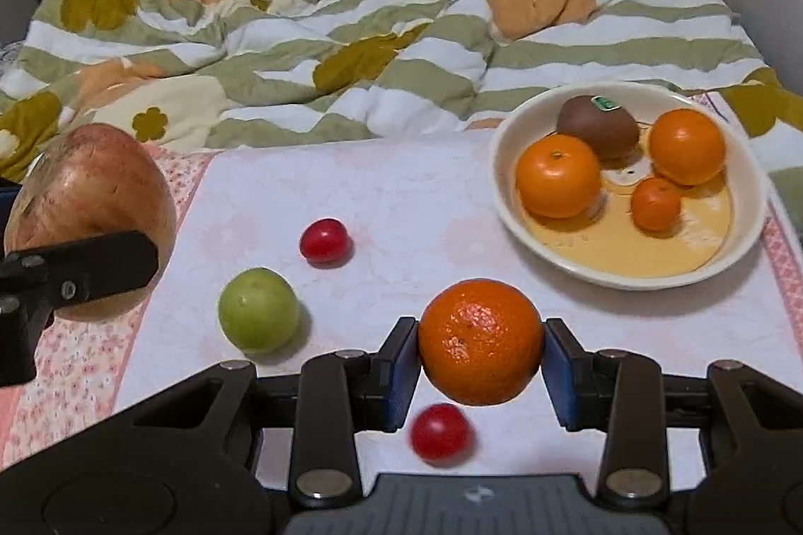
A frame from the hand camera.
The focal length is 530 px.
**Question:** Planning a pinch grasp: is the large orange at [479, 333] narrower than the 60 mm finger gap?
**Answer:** yes

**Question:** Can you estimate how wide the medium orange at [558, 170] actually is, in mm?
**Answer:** 56 mm

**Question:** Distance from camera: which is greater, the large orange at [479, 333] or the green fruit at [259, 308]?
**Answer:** the green fruit

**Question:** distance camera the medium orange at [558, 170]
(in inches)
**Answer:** 13.3 in

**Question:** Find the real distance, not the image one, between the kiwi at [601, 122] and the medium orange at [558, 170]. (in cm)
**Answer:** 6.6 cm

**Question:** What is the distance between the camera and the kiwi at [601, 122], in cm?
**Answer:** 37.6 cm

